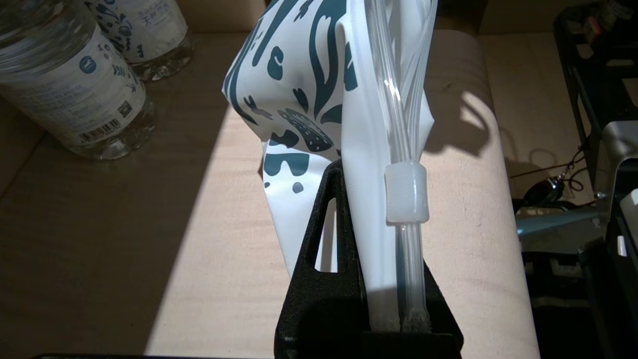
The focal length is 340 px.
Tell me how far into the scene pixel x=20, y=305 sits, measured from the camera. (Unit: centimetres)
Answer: Pixel x=20, y=305 sits about 20.1 centimetres away.
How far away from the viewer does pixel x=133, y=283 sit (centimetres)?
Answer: I'd estimate 20.0 centimetres.
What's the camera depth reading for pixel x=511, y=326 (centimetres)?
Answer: Estimated at 17.1 centimetres.
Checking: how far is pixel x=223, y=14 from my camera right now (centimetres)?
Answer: Close to 30.0 centimetres.
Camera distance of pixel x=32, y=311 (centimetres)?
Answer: Maybe 19.8 centimetres.
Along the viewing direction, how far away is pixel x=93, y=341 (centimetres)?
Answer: Depth: 18.5 centimetres.
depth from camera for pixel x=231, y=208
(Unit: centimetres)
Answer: Approximately 22.0 centimetres.
